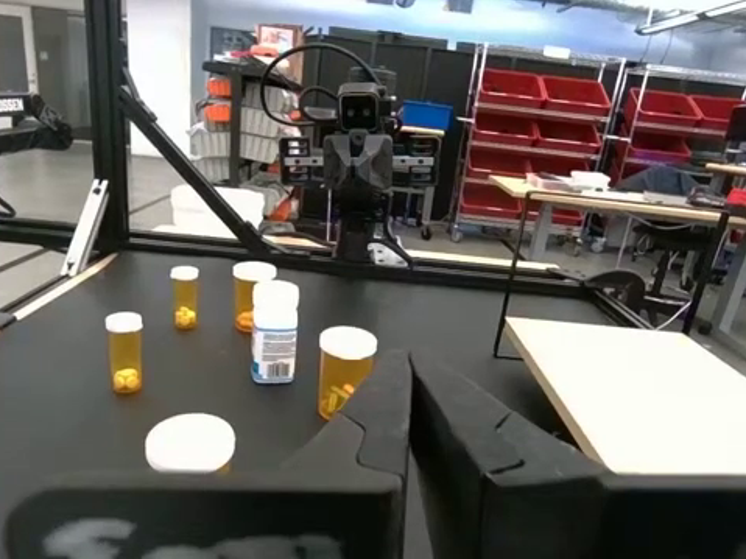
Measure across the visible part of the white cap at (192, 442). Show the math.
Actual size ~ 4.5 cm
Edges: (145, 442), (234, 442)
Apparent size = 234 - 145 = 89 px
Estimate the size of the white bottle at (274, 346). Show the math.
Actual size ~ 8.9 cm
Edges: (273, 382), (276, 281)
Apparent size = sqrt((276 - 273)**2 + (382 - 281)**2) = 101 px
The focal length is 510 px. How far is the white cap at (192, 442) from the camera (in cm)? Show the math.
Depth = focal length * actual size / apparent size = 510 * 4.5 / 89 = 25.8 cm
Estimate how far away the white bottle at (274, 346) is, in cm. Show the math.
Depth = focal length * actual size / apparent size = 510 * 8.9 / 101 = 44.9 cm
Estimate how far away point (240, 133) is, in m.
2.633
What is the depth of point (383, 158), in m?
0.558
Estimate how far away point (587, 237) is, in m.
4.060
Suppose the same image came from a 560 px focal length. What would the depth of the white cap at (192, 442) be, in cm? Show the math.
Depth = focal length * actual size / apparent size = 560 * 4.5 / 89 = 28.3 cm
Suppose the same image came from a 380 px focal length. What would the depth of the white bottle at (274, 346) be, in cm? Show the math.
Depth = focal length * actual size / apparent size = 380 * 8.9 / 101 = 33.5 cm
